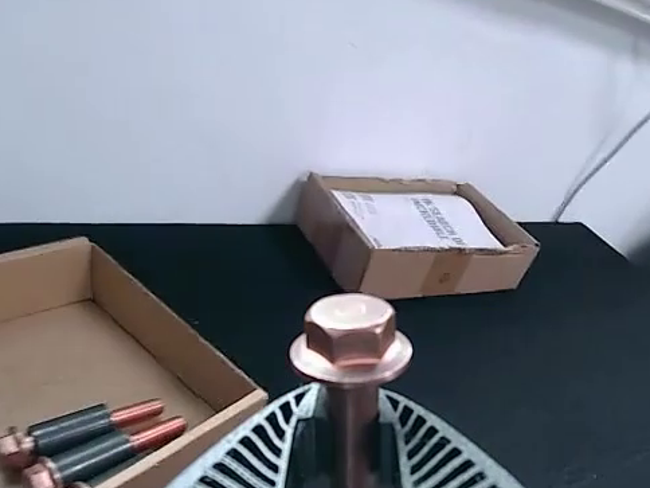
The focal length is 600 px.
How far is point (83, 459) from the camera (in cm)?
32.3
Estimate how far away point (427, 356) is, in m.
0.491
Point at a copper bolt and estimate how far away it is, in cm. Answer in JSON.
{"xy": [352, 350], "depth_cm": 10.9}
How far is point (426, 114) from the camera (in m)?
0.631
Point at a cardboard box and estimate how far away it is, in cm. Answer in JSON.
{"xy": [391, 273], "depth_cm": 53.5}
